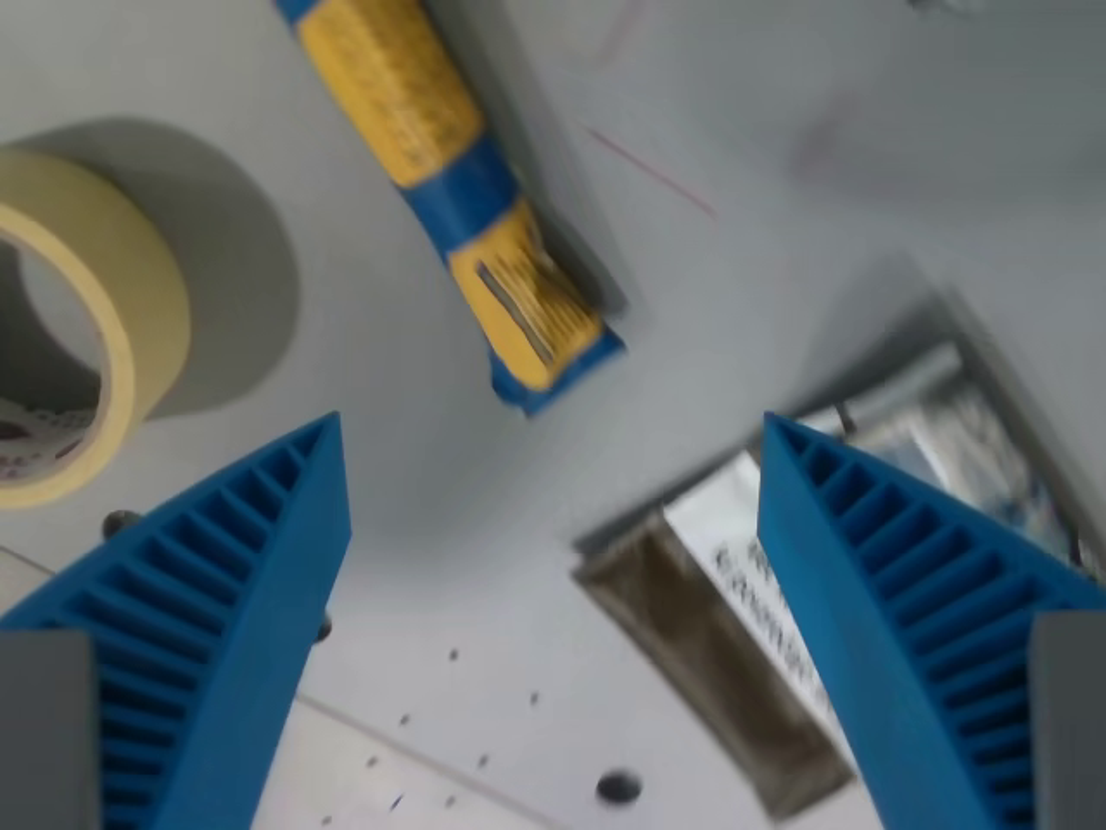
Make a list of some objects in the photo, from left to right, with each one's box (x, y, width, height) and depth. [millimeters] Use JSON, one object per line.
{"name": "masking tape roll", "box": [0, 150, 190, 358], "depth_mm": 294}
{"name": "yellow blue wrapped bar", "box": [276, 0, 346, 415], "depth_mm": 270}
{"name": "brown clear plastic packet", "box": [575, 512, 277, 308], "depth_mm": 363}

